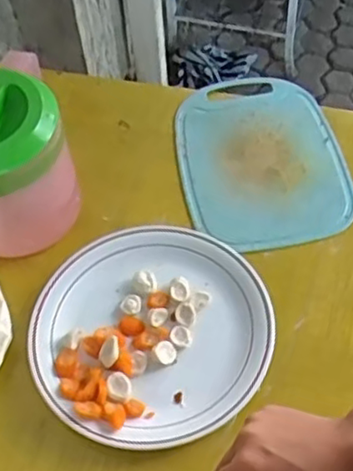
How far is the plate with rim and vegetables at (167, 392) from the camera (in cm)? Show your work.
Endpoints: (27, 337), (276, 337)
True span ~ 23.9 cm
Span in the image = 276 - 27 = 249 px
Focal length ~ 650 px
Depth = focal length * true span / span in the image = 650 * 23.9 / 249 = 62.4 cm
